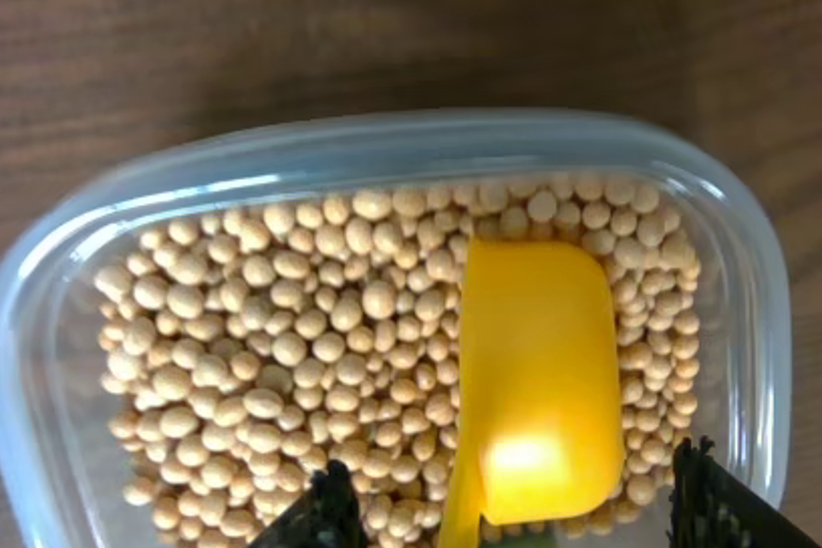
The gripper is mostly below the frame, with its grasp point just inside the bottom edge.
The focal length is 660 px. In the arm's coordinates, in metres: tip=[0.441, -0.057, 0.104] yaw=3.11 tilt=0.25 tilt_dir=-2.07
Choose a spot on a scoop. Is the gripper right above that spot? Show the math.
Scoop: at (540, 444)
Going straight down, the gripper lands at: (479, 442)
Offset right in the picture ≈ 0.011 m
Offset up in the picture ≈ -0.001 m
Picture right, in the arm's axes = (cos(yaw), sin(yaw)) = (cos(3.11), sin(3.11)) = (-1.000, 0.032)
Picture up, in the arm's axes = (-sin(yaw), cos(yaw)) = (-0.032, -1.000)
Move = offset right × picture right + offset up × picture up = 0.011 × (-1.000, 0.032) + (-0.001) × (-0.032, -1.000) = (-0.011, 0.001) m
Goal = tip + move = (0.441, -0.057) + (-0.011, 0.001) = (0.430, -0.056) m
Distance to move = √((-0.011)² + 0.001²) = 0.011 m
Lined up (within 0.02 m)? 0.011 < 0.02, so yes
